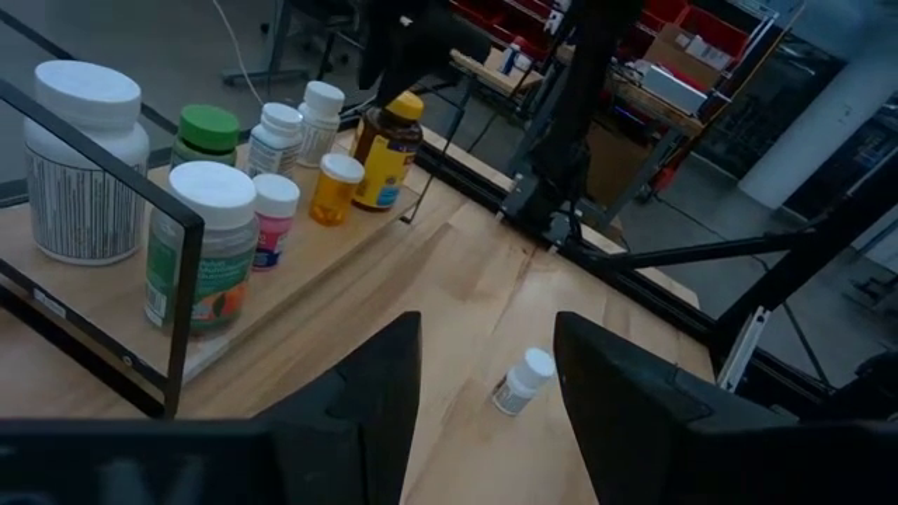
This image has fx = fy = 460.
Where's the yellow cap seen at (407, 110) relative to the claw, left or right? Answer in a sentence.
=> To reach the yellow cap seen at (407, 110), the hand has to go left.
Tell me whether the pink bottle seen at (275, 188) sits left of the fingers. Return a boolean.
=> True
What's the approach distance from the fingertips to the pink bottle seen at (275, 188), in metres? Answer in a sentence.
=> In the gripper's forward direction, the gap from the tips to the pink bottle seen at (275, 188) measures 0.268 metres.
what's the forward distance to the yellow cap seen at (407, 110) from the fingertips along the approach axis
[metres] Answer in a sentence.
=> The forward offset of the yellow cap seen at (407, 110) from the gripper's fingertips along the approach axis is 0.413 metres.
